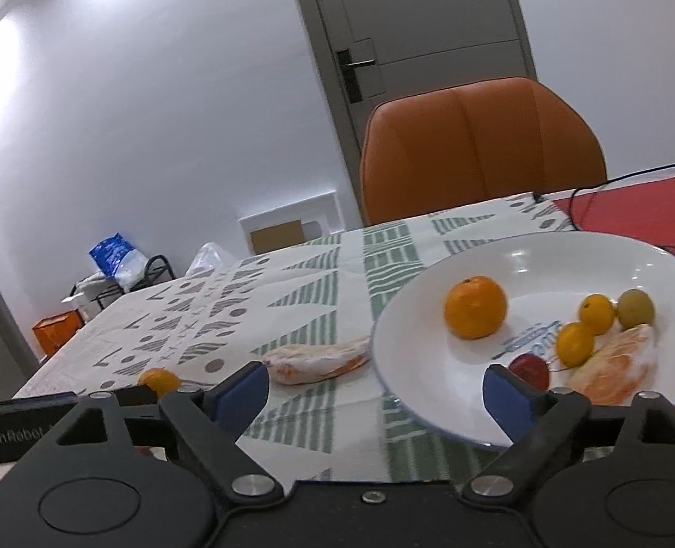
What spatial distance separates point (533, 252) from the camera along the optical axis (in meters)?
0.285

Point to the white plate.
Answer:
(476, 418)

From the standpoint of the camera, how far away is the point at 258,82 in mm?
1590

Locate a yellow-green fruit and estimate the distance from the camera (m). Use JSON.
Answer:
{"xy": [635, 308], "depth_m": 0.192}

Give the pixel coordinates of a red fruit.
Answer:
(529,371)

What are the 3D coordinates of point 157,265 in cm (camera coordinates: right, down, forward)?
(-93.3, -4.0, 194.9)

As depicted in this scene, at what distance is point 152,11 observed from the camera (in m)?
1.466

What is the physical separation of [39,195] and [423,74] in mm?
2194

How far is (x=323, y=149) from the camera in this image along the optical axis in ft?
5.532

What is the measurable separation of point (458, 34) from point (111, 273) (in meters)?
1.938

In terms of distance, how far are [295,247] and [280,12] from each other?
1.406m

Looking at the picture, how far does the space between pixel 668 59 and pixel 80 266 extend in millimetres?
2739

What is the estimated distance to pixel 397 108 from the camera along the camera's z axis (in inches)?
29.24

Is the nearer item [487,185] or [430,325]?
[430,325]

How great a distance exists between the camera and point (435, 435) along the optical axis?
0.664 feet

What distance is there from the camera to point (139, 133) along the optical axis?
67.84 inches

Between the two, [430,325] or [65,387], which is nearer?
[430,325]

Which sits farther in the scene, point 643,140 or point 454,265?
point 643,140

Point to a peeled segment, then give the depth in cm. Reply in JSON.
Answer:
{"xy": [616, 371], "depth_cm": 16.0}

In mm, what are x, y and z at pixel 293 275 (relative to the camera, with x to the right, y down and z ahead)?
(-50, 1, 464)

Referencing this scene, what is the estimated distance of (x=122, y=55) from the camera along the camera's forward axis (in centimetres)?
156.3
